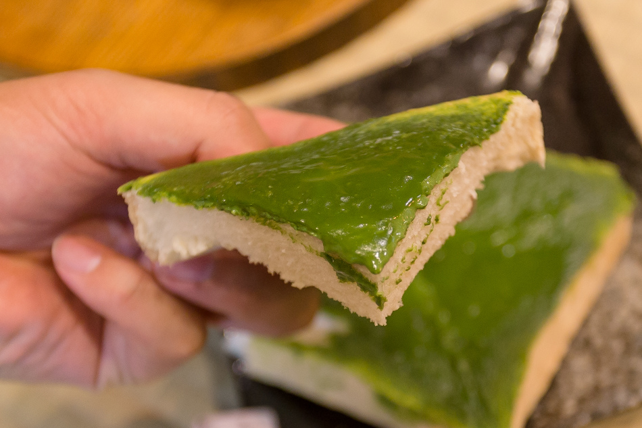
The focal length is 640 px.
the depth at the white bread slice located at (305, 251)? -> I'd say 14.2 cm.
